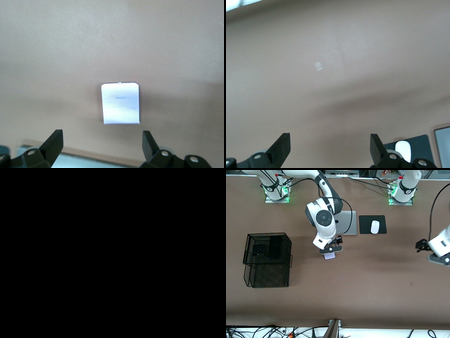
Question: Could you work out the full three-part move from my fingertips to the pale lavender-white flip phone seen at (121, 103), in cm? No need to be exact.
Answer: Right: 3 centimeters, up: 1 centimeter, forward: 11 centimeters.

